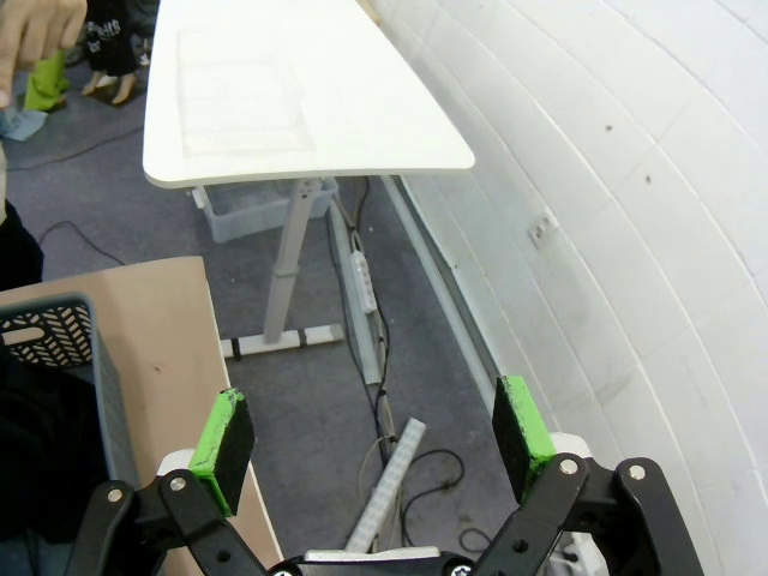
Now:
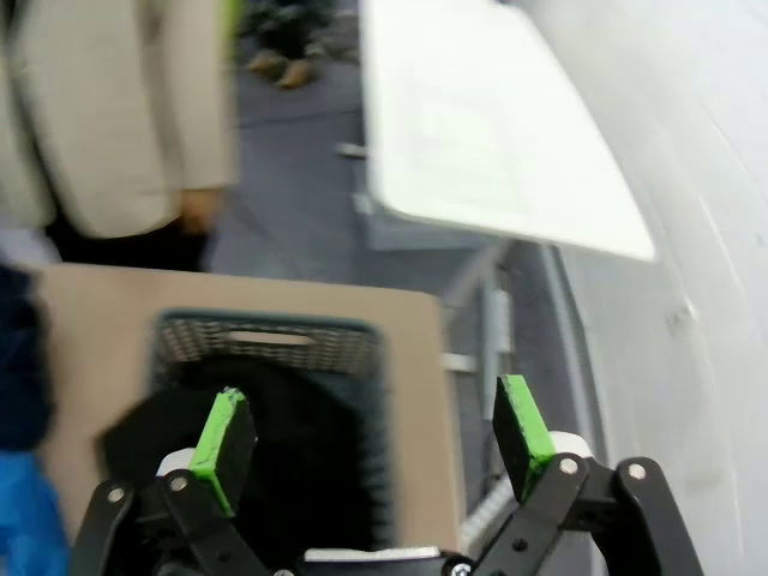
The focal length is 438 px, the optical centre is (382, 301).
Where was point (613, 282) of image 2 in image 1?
[468, 214]
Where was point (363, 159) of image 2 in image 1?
hidden
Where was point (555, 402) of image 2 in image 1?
[437, 351]
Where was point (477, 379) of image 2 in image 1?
[348, 347]
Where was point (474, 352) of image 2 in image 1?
[340, 319]
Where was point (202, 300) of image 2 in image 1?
out of view
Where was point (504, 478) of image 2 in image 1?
[403, 439]
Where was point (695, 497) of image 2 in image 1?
[611, 408]
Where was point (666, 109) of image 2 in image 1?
[484, 27]
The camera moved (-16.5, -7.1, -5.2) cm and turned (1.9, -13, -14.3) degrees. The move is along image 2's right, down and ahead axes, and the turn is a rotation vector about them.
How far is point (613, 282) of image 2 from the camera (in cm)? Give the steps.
Same point in image 1: (468, 214)
Lens distortion: too large to triangulate
Estimated depth ≈ 157.3 cm
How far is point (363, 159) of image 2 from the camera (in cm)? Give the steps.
Same point in image 1: hidden, so can't triangulate
Estimated depth ≈ 198.6 cm
